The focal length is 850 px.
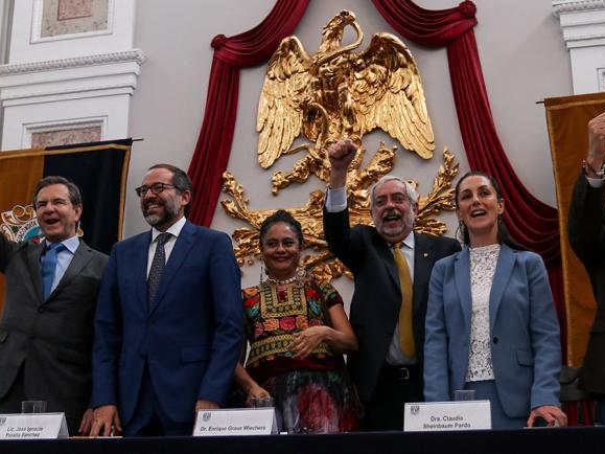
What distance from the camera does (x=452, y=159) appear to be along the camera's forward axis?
4.57 meters

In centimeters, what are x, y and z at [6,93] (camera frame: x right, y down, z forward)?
(-190, -85, 545)

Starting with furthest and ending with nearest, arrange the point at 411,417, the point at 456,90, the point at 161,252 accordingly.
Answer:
the point at 456,90, the point at 161,252, the point at 411,417

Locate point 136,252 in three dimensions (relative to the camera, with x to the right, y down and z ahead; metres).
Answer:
(-0.55, 0.08, 2.81)

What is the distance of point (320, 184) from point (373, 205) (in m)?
1.78

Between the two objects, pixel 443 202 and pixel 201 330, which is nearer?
pixel 201 330

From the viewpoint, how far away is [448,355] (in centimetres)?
245

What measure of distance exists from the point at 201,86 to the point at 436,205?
1665 mm

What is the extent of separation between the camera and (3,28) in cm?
572

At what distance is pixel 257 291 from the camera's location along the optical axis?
9.44ft

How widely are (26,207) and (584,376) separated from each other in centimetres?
354

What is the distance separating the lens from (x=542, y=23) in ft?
15.3

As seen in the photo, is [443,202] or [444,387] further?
[443,202]

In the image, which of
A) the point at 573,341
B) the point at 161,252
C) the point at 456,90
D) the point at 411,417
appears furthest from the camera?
the point at 456,90

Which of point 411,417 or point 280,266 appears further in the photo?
point 280,266

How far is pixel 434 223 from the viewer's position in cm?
448

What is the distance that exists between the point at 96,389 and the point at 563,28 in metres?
3.24

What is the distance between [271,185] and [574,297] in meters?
1.80

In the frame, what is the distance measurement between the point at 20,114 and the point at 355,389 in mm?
3519

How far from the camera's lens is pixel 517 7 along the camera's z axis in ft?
15.5

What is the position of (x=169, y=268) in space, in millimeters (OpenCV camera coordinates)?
(-423, 131, 2703)

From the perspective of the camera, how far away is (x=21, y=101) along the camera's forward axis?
5.42 metres

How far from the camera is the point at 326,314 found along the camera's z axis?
283cm
